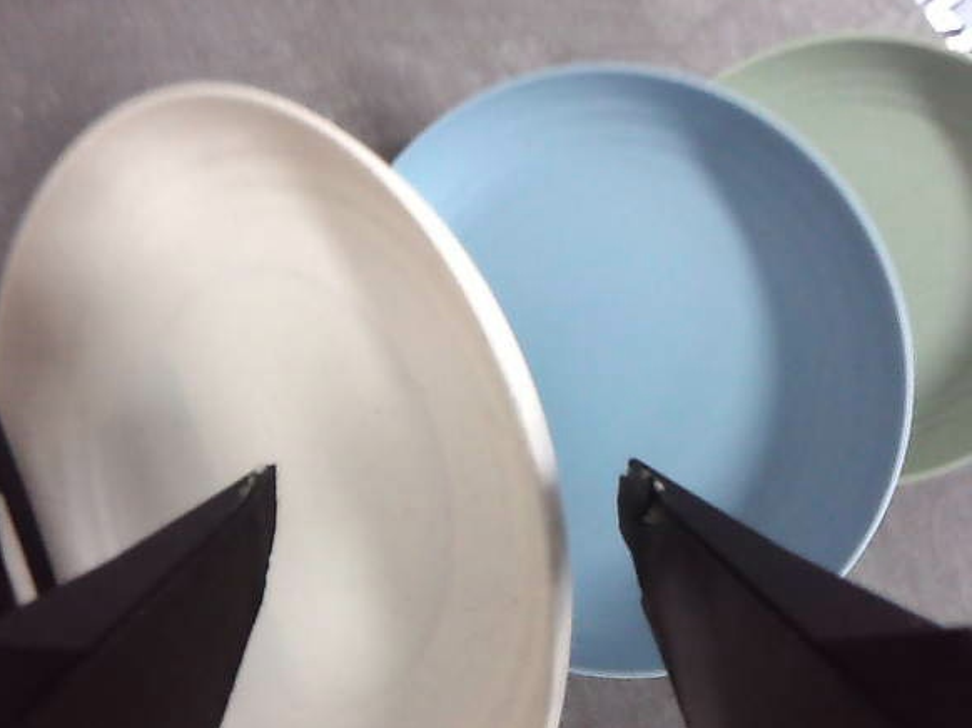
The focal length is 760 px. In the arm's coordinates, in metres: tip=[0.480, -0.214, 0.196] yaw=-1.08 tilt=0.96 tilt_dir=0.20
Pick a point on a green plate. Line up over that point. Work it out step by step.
Green plate: pixel (880, 104)
Spot straight below the gripper: (357, 566)
Gap right in the picture ~ 0.216 m
Gap up in the picture ~ 0.212 m
Picture right, in the arm's axes = (cos(yaw), sin(yaw)) = (cos(-1.08), sin(-1.08)) = (0.471, -0.882)
Picture up, in the arm's axes = (-sin(yaw), cos(yaw)) = (0.882, 0.471)
Move = gap right * picture right + gap up * picture up = 0.216 * (0.471, -0.882) + 0.212 * (0.882, 0.471) = (0.289, -0.091) m
New position = tip + move = (0.480, -0.214) + (0.289, -0.091) = (0.769, -0.305) m
Distance to move = sqrt(0.289**2 + (-0.091)**2) = 0.303 m
Lined up before the move (within 0.02 m)? 0.303 >= 0.02, so no
